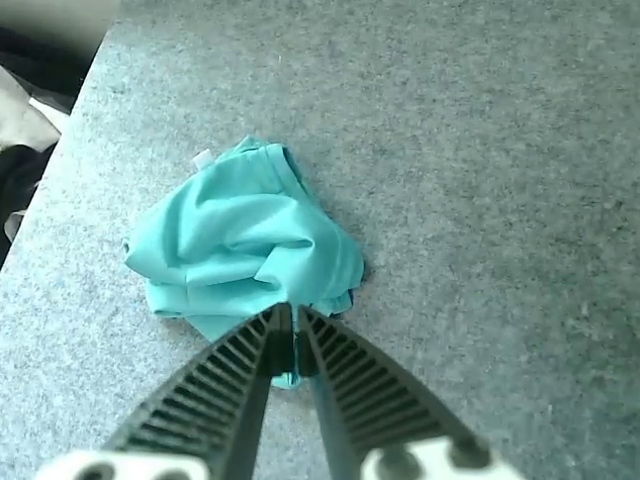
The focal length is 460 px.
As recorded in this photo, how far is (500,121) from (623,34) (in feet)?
0.386

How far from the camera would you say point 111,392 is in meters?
0.363

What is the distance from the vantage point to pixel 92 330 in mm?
382

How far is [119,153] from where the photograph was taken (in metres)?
0.427

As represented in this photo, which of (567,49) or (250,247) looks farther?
(567,49)

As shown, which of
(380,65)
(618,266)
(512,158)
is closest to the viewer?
(618,266)

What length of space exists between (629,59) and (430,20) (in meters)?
0.157

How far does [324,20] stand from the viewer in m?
0.420

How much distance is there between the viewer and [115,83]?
452 millimetres

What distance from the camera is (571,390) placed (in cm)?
29.5

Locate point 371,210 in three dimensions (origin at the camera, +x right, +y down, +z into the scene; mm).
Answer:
(41, -23, 359)

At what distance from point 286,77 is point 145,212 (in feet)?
0.573

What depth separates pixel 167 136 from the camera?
0.421 meters

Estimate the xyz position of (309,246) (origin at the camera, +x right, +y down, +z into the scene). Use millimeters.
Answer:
(-6, 4, 292)

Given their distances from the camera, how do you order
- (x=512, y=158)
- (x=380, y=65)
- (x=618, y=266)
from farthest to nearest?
(x=380, y=65) → (x=512, y=158) → (x=618, y=266)

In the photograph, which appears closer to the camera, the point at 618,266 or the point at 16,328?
the point at 618,266

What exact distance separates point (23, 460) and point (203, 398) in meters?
0.371

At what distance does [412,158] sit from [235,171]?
0.140 meters

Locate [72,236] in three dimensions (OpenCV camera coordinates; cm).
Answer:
(-22.3, -0.3, 41.2)

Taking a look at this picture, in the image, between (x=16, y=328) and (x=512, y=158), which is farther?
(x=16, y=328)

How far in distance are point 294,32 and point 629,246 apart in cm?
32.5

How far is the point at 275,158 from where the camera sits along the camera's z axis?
0.323m

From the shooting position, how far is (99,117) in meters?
0.444
